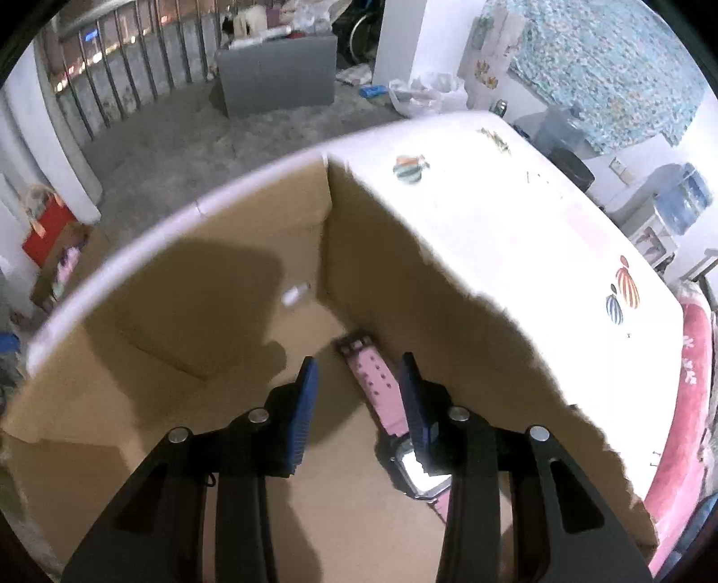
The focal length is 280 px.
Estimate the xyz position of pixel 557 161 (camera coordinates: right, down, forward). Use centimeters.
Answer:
(96.3, -65.4, 94.7)

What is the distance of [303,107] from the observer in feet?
3.858

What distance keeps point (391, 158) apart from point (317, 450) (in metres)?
0.293

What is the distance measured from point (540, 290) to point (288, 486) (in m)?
0.273

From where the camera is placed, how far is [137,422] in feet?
0.477

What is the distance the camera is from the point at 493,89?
3.722 ft

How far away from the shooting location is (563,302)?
228 mm

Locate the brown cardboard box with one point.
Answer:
(215, 278)

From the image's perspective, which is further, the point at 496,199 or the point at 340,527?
the point at 496,199

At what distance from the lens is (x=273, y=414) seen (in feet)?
0.248

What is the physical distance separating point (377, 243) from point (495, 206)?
0.659ft

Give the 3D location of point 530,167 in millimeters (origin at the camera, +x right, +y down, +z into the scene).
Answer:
(267, -201, 331)

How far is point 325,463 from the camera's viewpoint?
15.4 centimetres

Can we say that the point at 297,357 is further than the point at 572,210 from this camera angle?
No

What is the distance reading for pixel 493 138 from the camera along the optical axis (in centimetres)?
35.0

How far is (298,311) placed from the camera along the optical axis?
0.204 metres

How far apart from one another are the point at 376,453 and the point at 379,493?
1.13 inches

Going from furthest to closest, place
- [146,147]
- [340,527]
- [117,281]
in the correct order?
[146,147] > [340,527] > [117,281]
